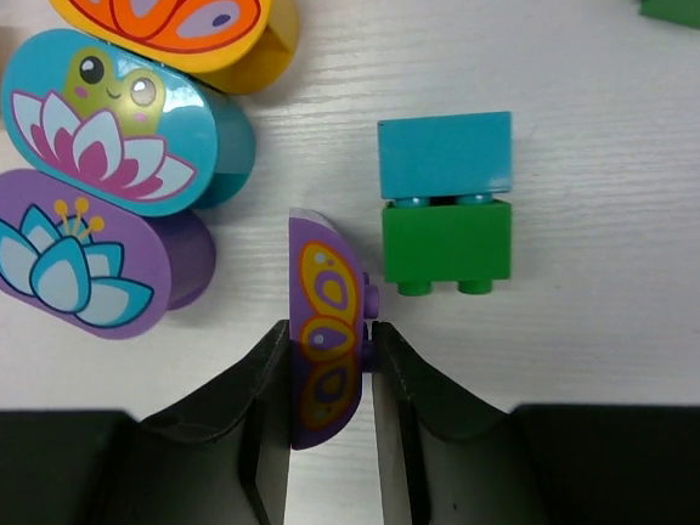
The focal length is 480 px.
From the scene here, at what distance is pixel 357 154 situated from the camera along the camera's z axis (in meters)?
0.147

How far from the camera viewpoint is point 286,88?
146mm

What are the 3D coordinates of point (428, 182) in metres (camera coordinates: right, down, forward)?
(0.019, -0.019, 0.117)

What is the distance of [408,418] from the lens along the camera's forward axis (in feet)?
0.247

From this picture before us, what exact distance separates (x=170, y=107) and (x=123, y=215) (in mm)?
31

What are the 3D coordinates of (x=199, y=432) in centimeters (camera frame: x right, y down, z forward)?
(-2.1, 2.4, 6.6)

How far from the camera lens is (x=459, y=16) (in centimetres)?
13.8

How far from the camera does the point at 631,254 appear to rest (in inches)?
5.68

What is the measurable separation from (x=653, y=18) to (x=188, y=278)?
0.149 m

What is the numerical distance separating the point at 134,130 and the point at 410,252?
77 millimetres

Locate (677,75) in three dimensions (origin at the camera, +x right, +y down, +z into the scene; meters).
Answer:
(0.091, -0.052, 0.135)

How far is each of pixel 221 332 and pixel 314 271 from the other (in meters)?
0.058

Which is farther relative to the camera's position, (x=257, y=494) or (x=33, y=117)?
(x=33, y=117)

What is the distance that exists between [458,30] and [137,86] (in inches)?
3.55

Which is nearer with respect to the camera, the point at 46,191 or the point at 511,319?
the point at 46,191

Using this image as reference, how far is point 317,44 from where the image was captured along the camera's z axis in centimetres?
14.3

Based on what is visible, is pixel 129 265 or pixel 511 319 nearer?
pixel 129 265

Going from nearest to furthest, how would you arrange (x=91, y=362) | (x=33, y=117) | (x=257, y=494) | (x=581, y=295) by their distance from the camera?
1. (x=257, y=494)
2. (x=33, y=117)
3. (x=581, y=295)
4. (x=91, y=362)

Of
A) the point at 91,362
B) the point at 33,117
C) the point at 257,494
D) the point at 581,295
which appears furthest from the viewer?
the point at 91,362

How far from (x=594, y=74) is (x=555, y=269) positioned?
57 millimetres

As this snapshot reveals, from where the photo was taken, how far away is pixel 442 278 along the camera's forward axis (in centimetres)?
12.1

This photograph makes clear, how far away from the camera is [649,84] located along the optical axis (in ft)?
0.446

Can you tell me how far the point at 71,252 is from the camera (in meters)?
0.129
